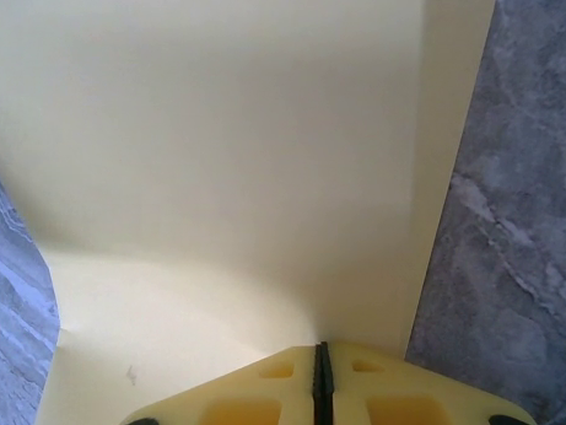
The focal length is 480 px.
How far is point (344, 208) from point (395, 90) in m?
0.02

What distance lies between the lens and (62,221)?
132 mm

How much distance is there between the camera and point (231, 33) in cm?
8.6

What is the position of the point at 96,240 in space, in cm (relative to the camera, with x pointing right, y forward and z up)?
(-4.7, 12.5, -0.7)

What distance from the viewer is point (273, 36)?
0.267ft

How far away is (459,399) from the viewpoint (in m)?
0.07

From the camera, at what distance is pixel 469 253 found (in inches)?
2.94

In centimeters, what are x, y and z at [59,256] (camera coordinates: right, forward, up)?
(-6.1, 13.7, -1.2)

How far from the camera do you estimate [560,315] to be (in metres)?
0.07

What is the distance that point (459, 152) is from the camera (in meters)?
0.07

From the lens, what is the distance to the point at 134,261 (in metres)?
0.12

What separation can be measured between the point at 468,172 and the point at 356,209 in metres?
0.02

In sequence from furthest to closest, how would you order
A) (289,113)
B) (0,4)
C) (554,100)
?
(0,4) > (289,113) > (554,100)

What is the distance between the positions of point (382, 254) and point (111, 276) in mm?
75

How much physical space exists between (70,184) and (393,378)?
0.307 feet

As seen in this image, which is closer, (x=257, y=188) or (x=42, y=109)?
(x=257, y=188)

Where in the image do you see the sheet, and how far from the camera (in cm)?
(208, 97), 9.3 cm

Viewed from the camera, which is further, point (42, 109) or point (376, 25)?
point (42, 109)
